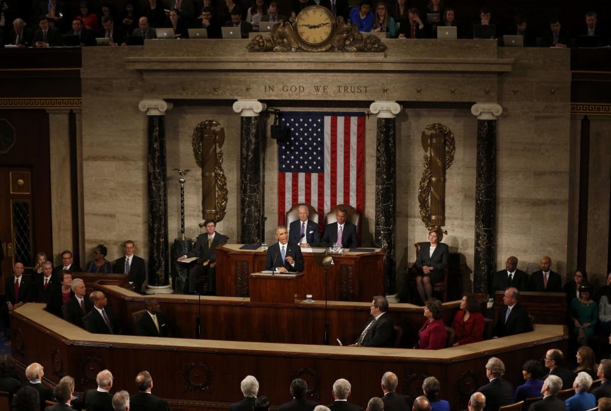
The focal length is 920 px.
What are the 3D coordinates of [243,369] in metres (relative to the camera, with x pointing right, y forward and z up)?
(-0.75, 11.15, -1.99)

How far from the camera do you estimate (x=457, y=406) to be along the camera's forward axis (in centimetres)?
1090

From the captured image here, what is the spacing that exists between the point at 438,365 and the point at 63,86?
32.0 feet

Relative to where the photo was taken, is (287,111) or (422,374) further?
(287,111)

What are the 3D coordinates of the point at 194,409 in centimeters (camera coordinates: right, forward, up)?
(-136, 1127, -250)

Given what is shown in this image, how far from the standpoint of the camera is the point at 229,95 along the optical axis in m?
16.4

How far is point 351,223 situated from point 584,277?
13.3 ft

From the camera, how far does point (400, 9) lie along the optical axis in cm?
1711

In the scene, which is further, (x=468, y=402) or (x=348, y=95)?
(x=348, y=95)

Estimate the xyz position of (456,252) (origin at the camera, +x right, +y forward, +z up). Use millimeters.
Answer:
(2733, 16672, -849)

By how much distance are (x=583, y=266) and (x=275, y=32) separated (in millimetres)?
6819

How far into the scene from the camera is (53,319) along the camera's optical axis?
1254cm

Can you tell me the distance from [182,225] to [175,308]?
13.3ft

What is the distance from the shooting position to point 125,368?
1142cm

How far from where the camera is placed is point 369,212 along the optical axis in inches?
667

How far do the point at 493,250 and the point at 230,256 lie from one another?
4.64 meters

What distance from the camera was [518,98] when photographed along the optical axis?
15969mm

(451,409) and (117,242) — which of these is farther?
(117,242)

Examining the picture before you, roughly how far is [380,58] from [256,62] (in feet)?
7.12

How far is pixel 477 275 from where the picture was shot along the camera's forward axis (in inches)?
637

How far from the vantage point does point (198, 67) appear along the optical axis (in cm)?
1620
